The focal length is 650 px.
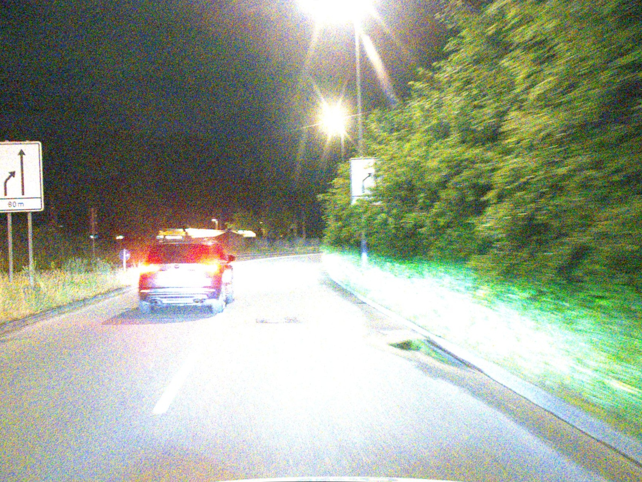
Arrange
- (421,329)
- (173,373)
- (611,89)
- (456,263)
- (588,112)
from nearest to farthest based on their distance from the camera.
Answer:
(173,373) → (588,112) → (611,89) → (421,329) → (456,263)

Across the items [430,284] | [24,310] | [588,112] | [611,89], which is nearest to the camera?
[588,112]

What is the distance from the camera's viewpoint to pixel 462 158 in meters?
12.8

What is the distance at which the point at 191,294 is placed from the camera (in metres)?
12.8

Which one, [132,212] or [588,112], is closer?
[588,112]

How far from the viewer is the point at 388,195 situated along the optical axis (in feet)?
58.0

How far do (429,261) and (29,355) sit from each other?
1004 centimetres

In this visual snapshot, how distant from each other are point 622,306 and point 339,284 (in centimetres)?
1517

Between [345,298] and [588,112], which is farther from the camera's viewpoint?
[345,298]

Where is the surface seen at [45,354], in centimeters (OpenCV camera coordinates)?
(-386, 152, 907)

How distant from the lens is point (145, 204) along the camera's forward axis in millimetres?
62877

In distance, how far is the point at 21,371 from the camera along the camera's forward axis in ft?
25.8

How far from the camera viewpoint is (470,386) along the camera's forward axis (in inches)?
273

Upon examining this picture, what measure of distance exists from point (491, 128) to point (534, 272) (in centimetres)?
465

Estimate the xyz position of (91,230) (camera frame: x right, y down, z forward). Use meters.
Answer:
(-18.24, -0.78, 51.33)

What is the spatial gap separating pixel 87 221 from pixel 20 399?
46055 millimetres

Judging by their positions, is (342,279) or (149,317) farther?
(342,279)

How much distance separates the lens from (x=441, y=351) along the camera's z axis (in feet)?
30.6

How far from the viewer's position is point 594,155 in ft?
29.3

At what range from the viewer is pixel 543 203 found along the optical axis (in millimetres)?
10016

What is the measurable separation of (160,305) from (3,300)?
9.78 ft

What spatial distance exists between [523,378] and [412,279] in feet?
31.7

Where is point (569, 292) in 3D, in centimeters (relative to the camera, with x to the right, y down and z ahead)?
(361, 71, 946)
